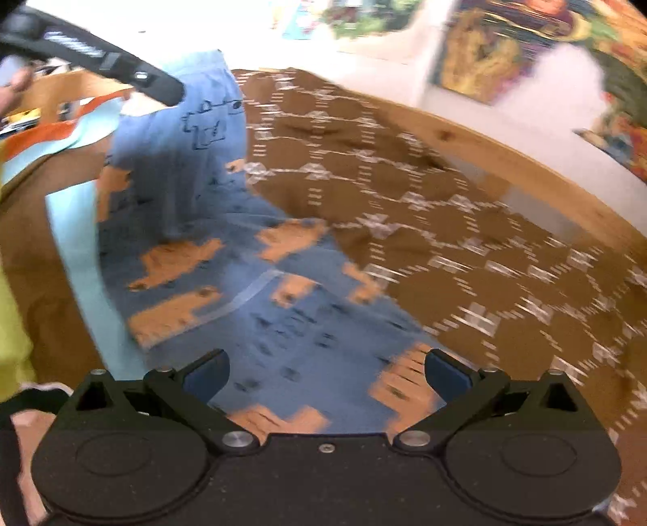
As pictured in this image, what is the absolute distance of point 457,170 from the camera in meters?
0.441

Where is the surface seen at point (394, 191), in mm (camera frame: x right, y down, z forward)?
(91, -120, 393)

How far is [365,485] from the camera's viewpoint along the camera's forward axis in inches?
1.69

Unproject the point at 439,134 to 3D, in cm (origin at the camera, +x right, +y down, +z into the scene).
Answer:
(18.8, -24.2, 44.2)

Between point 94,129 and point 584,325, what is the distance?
0.625 m

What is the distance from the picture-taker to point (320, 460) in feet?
0.163

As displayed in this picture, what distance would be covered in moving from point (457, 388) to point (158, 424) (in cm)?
9.5

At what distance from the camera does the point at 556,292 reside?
0.278 metres

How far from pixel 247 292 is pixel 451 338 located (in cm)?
17.1

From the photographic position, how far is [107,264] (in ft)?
0.743

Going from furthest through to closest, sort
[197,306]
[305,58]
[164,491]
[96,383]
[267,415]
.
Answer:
[305,58] > [197,306] > [267,415] > [96,383] > [164,491]

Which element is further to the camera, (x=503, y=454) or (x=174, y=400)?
(x=174, y=400)

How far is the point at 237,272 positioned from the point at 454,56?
0.544 metres

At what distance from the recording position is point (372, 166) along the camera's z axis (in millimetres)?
398

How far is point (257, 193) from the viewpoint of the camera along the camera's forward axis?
33.2 centimetres

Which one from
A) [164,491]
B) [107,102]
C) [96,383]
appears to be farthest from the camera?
[107,102]

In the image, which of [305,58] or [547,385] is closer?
[547,385]

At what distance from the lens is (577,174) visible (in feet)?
1.188

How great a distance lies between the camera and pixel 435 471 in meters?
0.045

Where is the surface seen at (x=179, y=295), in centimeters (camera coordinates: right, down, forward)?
(-12.2, 1.4, 22.9)

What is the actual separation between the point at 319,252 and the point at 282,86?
0.319 metres

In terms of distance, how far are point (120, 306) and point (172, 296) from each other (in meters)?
0.047

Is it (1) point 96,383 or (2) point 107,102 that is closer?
(1) point 96,383
